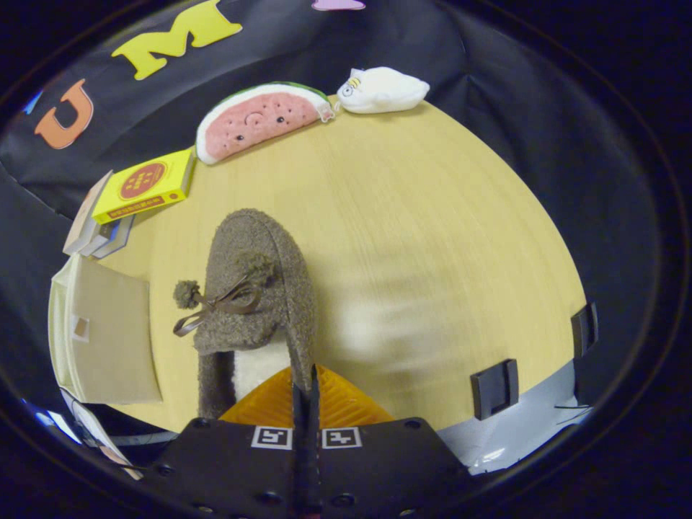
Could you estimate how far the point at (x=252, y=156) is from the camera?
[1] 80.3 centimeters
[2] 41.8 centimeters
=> [2]
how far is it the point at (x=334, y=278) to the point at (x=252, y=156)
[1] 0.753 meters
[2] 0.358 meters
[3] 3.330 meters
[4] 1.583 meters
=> [2]
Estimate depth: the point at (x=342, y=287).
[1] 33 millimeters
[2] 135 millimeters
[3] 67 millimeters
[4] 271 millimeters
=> [4]
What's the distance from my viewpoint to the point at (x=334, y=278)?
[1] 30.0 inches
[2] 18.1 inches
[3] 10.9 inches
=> [3]
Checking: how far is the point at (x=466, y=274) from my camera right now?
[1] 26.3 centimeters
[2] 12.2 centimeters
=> [1]
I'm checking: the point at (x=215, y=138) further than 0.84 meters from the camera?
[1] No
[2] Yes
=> [1]
